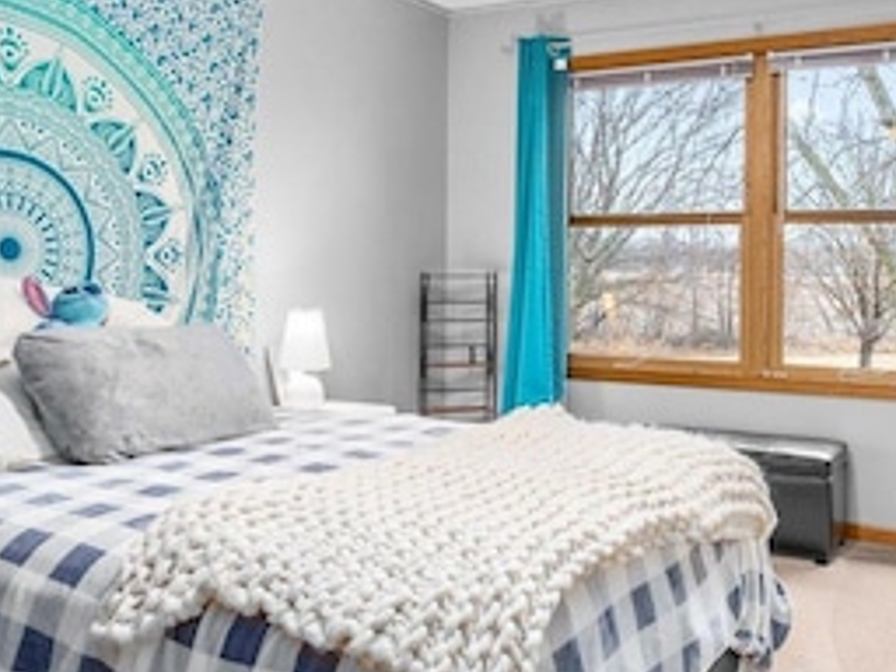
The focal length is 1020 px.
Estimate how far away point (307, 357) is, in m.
4.020
